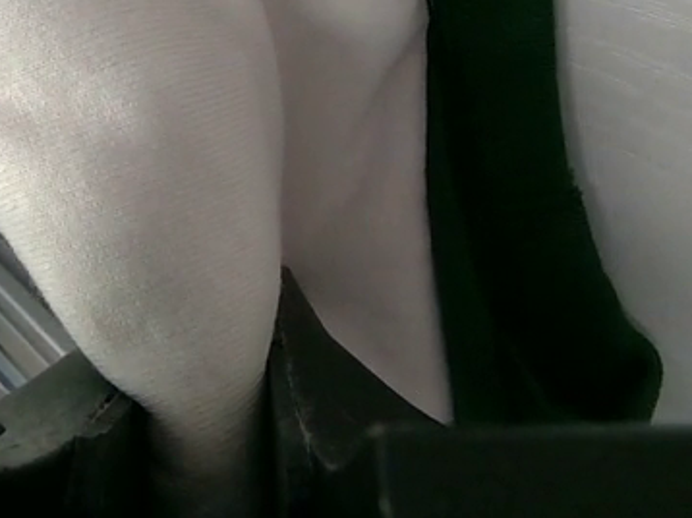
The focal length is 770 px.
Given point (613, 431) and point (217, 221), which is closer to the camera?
point (613, 431)

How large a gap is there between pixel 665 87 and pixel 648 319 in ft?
0.14

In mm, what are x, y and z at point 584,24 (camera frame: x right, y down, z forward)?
(38, -38, 125)

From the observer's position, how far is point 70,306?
0.301 feet

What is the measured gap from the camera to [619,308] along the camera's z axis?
14.2cm

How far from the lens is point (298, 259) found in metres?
0.14

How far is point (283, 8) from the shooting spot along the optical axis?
120mm

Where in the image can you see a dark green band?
(497, 62)

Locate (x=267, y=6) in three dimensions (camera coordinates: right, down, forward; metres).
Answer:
(-0.012, -0.040, 0.118)

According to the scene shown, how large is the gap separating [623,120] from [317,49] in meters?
0.05

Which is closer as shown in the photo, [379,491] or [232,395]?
[379,491]

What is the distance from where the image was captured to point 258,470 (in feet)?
0.35

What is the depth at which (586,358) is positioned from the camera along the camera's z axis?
0.480 feet

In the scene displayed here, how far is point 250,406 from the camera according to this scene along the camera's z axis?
0.10m

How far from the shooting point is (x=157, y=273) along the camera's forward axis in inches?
3.66

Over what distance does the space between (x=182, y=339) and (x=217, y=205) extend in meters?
0.02

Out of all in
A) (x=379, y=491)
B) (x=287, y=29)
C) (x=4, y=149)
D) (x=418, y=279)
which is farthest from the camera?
(x=418, y=279)

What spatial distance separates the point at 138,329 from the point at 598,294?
8.4 centimetres
